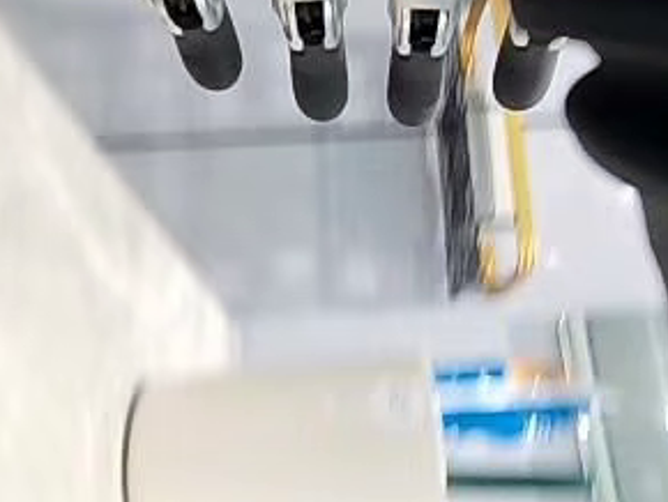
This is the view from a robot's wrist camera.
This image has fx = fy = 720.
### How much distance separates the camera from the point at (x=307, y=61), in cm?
Its depth is about 16.2 cm.

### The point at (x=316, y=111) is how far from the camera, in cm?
Somewhere near 17.4 cm.

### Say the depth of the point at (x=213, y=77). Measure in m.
Close to 0.156 m.

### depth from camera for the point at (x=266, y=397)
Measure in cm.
It's roughly 32.8 cm from the lens.

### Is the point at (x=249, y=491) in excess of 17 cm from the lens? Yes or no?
Yes.

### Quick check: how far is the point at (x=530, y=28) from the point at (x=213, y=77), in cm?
Best guess: 9.8 cm.

